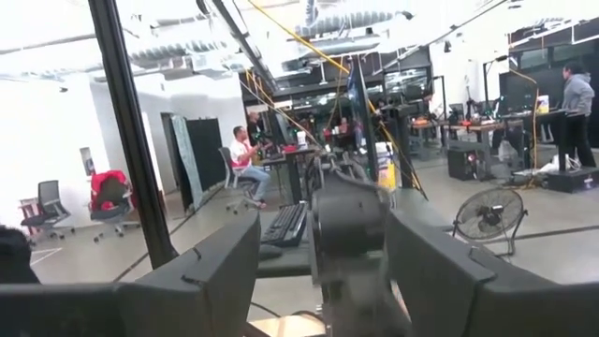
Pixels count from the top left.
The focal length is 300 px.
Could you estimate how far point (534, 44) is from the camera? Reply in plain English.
Along the camera's viewing axis, point (534, 44) is 472.8 cm out.
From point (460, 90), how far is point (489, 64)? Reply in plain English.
A string stretched from point (460, 90) to point (489, 64) would measure 57.6 cm.
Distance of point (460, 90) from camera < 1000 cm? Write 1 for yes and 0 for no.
1
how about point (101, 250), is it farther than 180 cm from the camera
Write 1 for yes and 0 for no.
1
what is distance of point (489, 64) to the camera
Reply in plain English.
In this image, the depth of point (489, 64) is roughly 498.6 cm.
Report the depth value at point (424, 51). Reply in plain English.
In this image, the depth of point (424, 51) is roughly 549.5 cm.
